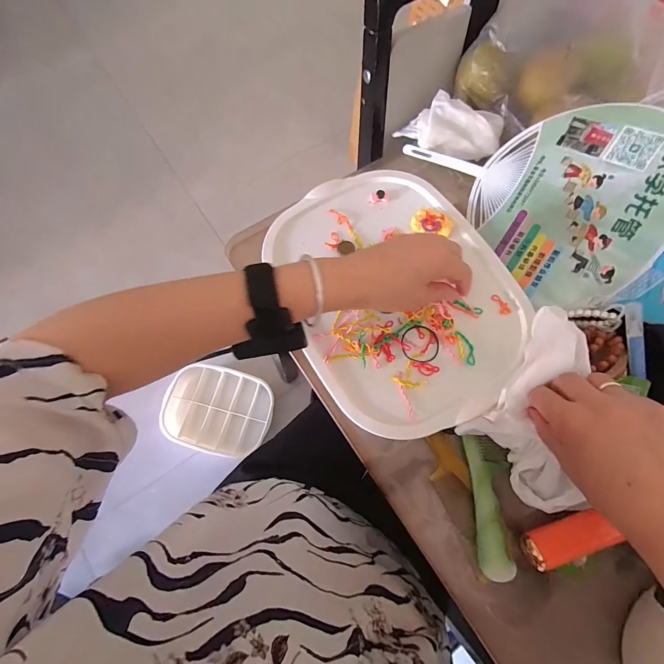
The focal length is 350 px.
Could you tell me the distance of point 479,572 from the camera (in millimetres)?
325

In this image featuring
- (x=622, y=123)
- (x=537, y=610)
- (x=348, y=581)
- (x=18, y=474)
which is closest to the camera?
(x=18, y=474)

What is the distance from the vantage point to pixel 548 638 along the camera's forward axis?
1.086 feet

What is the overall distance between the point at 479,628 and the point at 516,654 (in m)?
0.059

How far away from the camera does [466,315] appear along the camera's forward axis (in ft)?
1.261

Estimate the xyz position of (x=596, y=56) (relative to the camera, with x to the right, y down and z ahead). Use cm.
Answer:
(31.5, -32.8, 41.3)

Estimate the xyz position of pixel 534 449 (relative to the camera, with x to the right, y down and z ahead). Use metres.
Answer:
(0.197, 0.114, 0.337)

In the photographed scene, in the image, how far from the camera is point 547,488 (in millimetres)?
334

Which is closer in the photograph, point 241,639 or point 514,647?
point 241,639

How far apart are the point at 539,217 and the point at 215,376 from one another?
0.971 m

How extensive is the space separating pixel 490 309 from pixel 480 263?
0.181 ft

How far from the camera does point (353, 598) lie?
28.6cm

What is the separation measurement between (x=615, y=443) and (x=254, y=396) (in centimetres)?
95.6

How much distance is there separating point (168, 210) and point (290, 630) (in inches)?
74.33

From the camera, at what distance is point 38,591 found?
188 millimetres

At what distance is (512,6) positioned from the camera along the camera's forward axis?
0.433m

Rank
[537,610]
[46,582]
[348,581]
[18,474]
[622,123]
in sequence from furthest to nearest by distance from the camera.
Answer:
[622,123], [537,610], [348,581], [46,582], [18,474]

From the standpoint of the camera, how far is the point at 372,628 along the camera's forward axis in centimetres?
27.5

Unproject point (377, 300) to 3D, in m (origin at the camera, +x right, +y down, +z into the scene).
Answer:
(0.040, -0.027, 0.300)

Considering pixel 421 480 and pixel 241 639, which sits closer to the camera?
pixel 241 639

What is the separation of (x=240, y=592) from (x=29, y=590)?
0.121 metres

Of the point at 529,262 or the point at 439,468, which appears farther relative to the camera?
the point at 529,262

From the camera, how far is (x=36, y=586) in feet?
0.606
